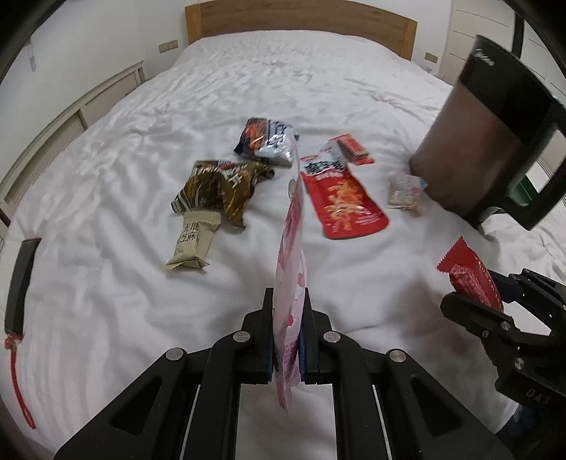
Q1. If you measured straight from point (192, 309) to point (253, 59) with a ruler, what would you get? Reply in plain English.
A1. The distance from point (192, 309) to point (253, 59) is 0.899 m.

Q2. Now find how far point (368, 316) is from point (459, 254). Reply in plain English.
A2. Measured in 3D, the distance from point (459, 254) to point (368, 316) is 0.079 m.

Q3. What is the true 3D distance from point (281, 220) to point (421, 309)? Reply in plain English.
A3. Point (281, 220) and point (421, 309) are 0.142 m apart.

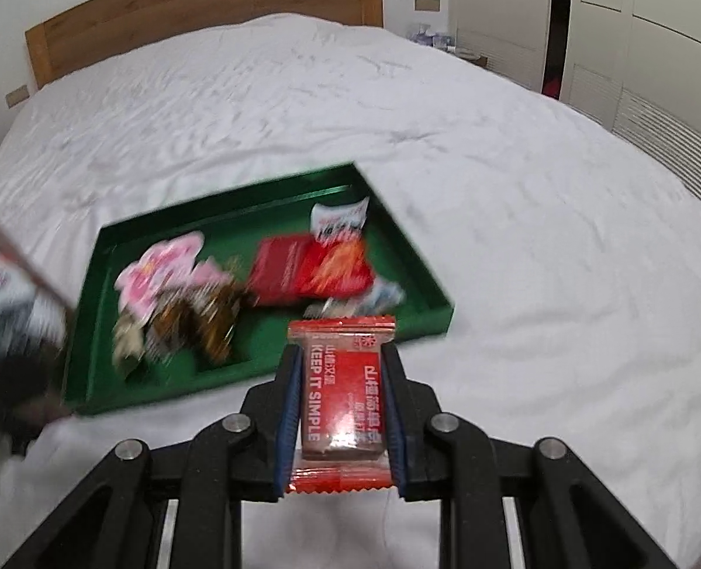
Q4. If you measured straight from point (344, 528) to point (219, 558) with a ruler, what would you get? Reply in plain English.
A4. The distance from point (344, 528) to point (219, 558) is 0.157 m.

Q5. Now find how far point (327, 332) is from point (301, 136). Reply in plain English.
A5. Measured in 3D, the distance from point (301, 136) to point (327, 332) is 0.449 m.

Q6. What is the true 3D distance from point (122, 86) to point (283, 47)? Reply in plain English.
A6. Point (122, 86) and point (283, 47) are 0.609 m apart.

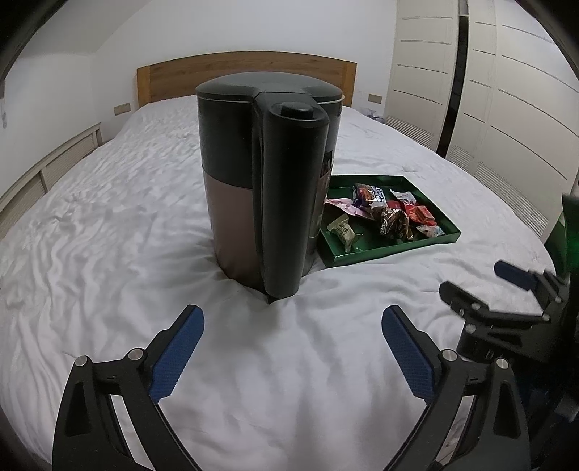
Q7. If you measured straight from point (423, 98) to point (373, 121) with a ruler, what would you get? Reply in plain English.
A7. The distance from point (423, 98) to point (373, 121) is 0.818 m.

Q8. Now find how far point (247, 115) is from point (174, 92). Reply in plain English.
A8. Measured in 3D, the distance from point (174, 92) to point (247, 115) is 1.829 m.

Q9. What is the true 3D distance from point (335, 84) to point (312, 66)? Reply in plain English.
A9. Point (335, 84) and point (312, 66) are 0.263 m apart.

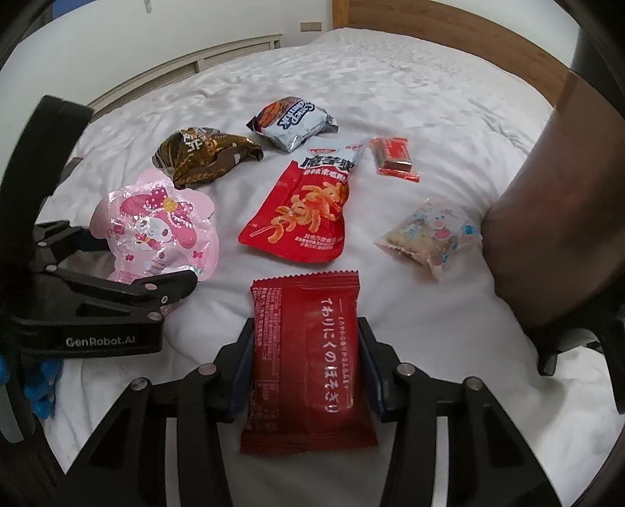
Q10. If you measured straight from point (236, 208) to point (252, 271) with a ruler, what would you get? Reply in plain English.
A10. The distance from point (236, 208) to point (252, 271) is 0.054 m.

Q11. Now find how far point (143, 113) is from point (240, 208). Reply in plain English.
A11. Measured in 3D, the distance from point (240, 208) to point (143, 113) is 0.374 m.

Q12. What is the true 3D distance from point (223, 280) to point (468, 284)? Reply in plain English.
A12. Point (223, 280) and point (468, 284) are 0.140 m apart.

